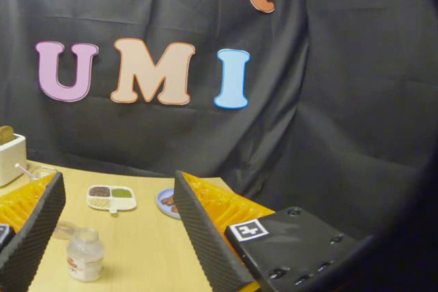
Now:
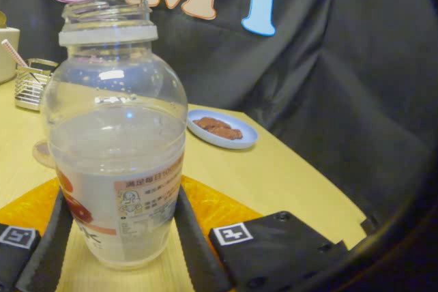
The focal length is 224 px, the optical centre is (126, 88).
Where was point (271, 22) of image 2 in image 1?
[243, 93]
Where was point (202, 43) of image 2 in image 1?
[179, 126]
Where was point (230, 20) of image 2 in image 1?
[204, 101]
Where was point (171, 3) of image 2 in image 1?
[148, 97]
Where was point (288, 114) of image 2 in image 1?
[267, 168]
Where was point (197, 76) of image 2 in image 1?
[176, 157]
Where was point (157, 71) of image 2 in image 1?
[82, 246]
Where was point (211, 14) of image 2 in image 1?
[185, 99]
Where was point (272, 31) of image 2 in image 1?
[244, 102]
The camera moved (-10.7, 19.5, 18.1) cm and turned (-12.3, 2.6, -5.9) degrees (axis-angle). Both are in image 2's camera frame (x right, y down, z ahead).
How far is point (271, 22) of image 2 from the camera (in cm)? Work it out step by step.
Same point in image 1: (243, 93)
Lens distortion: too large to triangulate
Depth by eye ≈ 74.2 cm
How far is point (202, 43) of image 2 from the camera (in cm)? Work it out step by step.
Same point in image 1: (179, 126)
Lens distortion: too large to triangulate
Depth by eye ≈ 78.8 cm
